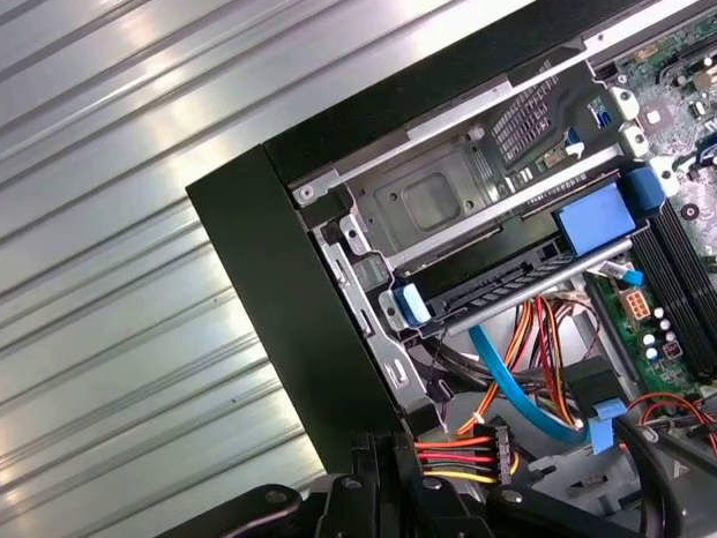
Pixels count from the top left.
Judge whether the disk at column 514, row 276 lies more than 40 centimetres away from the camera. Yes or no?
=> no
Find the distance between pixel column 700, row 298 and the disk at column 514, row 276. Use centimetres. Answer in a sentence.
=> A string stretched from pixel column 700, row 298 to the disk at column 514, row 276 would measure 21.0 centimetres.
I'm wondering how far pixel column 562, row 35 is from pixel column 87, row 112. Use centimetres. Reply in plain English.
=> Straight-line distance, pixel column 87, row 112 to pixel column 562, row 35: 35.2 centimetres.
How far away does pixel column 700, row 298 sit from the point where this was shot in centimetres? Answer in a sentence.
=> Relative to the camera, pixel column 700, row 298 sits at a depth of 31.4 centimetres.
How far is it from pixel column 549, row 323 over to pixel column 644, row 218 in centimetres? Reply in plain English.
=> Straight-line distance, pixel column 549, row 323 to pixel column 644, row 218: 10.1 centimetres.
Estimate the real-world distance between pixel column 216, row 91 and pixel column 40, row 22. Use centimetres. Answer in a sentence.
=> distance from pixel column 216, row 91 to pixel column 40, row 22 is roughly 15.3 centimetres
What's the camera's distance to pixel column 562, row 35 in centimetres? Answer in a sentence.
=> From where the picture was taken, pixel column 562, row 35 is about 17.2 centimetres away.
